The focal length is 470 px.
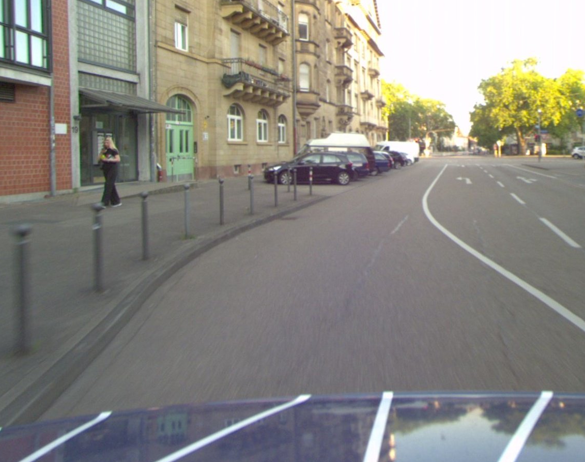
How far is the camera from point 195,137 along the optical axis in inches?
851

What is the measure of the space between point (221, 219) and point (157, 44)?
37.5 ft

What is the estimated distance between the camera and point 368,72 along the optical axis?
56.2 metres

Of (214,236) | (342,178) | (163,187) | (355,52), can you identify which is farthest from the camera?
(355,52)

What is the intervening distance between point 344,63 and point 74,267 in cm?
4167

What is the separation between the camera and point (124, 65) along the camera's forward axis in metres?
17.7

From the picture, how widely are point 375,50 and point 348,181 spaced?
45745 mm

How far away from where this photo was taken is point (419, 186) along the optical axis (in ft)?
65.7

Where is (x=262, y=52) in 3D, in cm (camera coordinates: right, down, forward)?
(-160, -1015, 2644)

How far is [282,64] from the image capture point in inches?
1198

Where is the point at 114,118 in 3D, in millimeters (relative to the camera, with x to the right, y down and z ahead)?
(-6332, -4294, 18709)

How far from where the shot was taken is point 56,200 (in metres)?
15.0

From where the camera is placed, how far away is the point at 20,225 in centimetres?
1091

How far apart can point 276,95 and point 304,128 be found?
30.1 ft

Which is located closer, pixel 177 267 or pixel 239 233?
pixel 177 267

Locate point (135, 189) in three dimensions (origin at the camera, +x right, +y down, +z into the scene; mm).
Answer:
(-4944, -1480, 16857)

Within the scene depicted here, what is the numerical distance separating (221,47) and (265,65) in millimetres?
5404

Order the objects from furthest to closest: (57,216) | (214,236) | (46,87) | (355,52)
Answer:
(355,52)
(46,87)
(57,216)
(214,236)

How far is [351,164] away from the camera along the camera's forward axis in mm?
21148

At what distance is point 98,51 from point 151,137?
11.1 ft

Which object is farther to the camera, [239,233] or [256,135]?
[256,135]

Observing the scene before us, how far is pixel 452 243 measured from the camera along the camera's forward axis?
7.92 meters

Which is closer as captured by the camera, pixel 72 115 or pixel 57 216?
pixel 57 216
